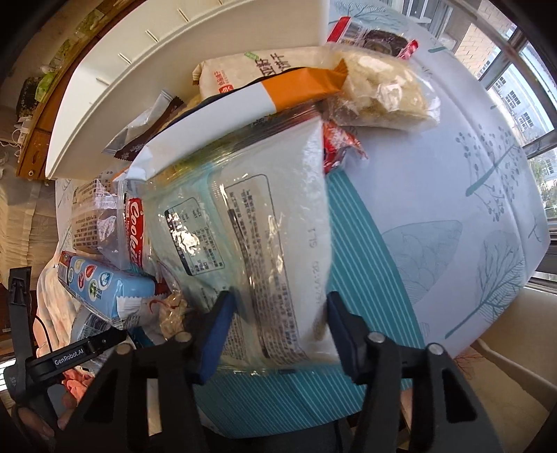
Estimate depth: the point at (357, 389).
[A] 3 in
[B] 5 in
[C] 9 in

B

between the point at (249, 199) and the point at (434, 135) which is further from camera
[A] the point at (434, 135)
[B] the point at (249, 199)

A

So how far away from us is the point at (273, 422) in this picture?
[A] 3 in
[B] 6 in

B

how far is it the point at (249, 199) to the point at (226, 294)
No need to be exact.

2 in

